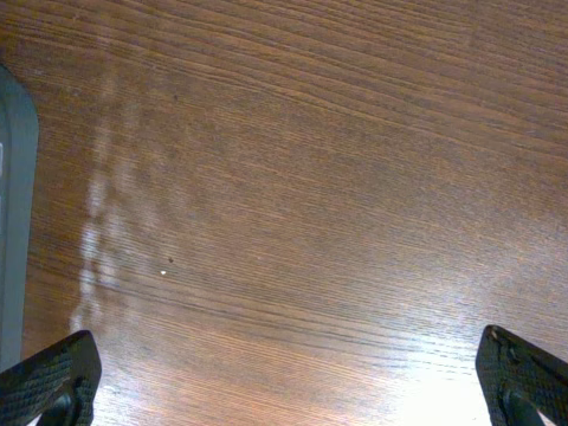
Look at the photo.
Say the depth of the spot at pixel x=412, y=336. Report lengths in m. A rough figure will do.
It's about 0.27 m away.
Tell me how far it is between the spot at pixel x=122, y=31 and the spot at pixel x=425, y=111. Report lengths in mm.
About 188 mm, straight-line.
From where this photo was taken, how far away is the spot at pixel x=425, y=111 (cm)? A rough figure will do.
23 cm.
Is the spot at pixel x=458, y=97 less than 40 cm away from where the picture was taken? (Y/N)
Y.
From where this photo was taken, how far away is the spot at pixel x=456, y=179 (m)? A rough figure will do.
Looks like 0.24 m.
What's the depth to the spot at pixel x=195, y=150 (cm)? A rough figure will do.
I'd say 25 cm.
